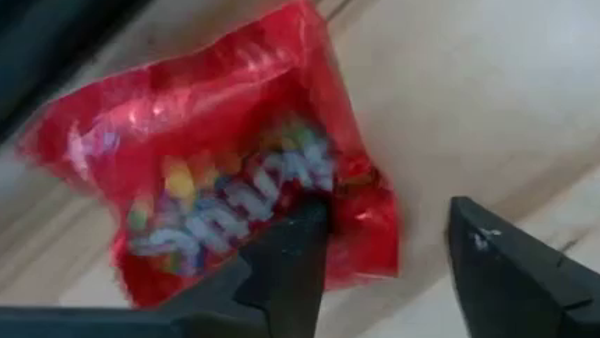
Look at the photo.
Seen from the camera, the dark edge rail at column 57, row 20 lies at a depth of 10.2 centimeters.
Going straight from the red candy at column 216, row 172 to the spot at pixel column 285, row 282 covers 3.9 centimeters.
Taking depth into account, the spot at pixel column 67, row 305 and the dark edge rail at column 57, row 20 are 7.9 centimeters apart.
Of the spot at pixel column 67, row 305 and the red candy at column 216, row 172, the shallower in depth is the red candy at column 216, row 172.
Measured point to point, the spot at pixel column 313, row 0 and the spot at pixel column 551, row 270 are 7.4 centimeters apart.
The estimated depth of the spot at pixel column 52, row 296 from the camera is 13.6 centimeters.
Of the spot at pixel column 313, row 0 and the spot at pixel column 551, row 270, the one nearer the lens is the spot at pixel column 551, row 270.
